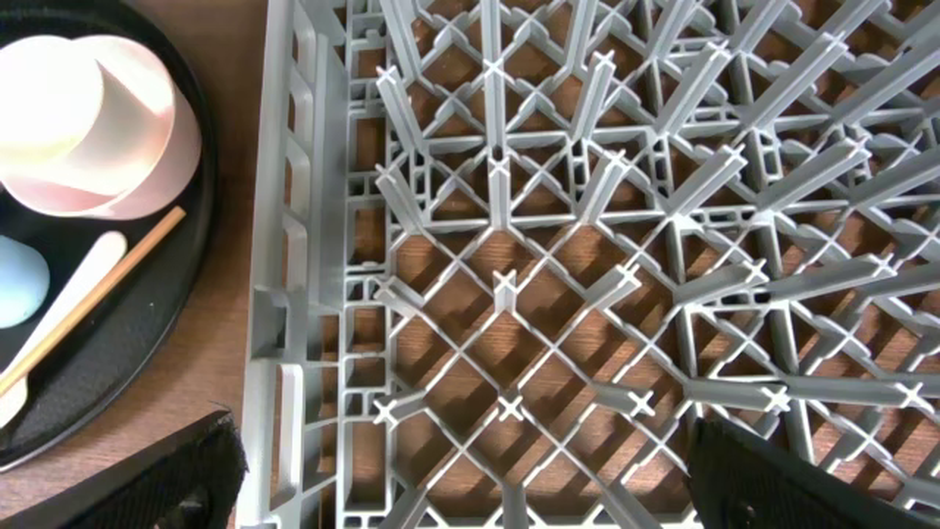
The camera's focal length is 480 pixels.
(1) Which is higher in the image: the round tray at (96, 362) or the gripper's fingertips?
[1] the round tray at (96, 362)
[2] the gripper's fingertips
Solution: 1
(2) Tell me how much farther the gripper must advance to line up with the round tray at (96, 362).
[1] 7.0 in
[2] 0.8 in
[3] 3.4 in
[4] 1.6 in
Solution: 1
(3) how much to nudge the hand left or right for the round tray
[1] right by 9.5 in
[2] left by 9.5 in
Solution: 2
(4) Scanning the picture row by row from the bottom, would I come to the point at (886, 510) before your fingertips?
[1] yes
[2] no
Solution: 1
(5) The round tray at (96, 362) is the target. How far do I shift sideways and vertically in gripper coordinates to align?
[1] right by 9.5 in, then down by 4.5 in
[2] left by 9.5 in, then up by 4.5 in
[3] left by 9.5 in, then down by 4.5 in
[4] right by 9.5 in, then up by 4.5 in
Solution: 3
